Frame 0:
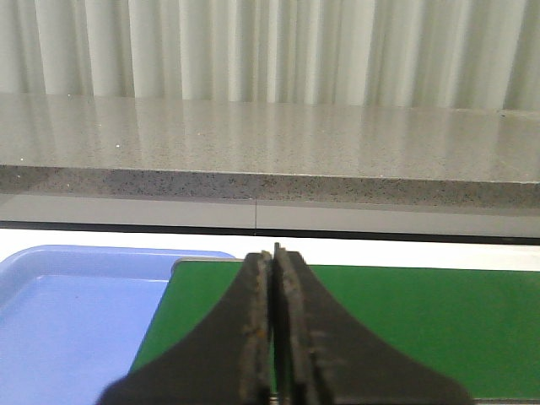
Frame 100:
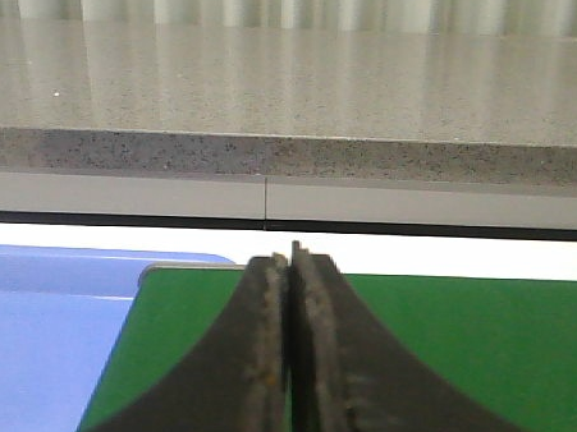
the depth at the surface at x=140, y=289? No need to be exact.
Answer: 15 inches.
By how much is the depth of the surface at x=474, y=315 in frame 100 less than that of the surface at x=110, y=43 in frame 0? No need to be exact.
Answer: 29 inches.
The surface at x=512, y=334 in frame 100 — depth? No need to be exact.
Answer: 14 inches.
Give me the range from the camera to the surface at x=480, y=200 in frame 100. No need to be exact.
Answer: 23 inches.
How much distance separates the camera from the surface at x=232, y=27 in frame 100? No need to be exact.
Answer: 43 inches.
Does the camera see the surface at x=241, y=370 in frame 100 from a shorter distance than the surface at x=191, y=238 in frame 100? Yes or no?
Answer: Yes.
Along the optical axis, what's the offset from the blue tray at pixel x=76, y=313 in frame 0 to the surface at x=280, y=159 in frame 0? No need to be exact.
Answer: 8 inches.
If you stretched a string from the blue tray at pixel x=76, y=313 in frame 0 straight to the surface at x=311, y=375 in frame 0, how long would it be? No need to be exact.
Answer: 17 inches.
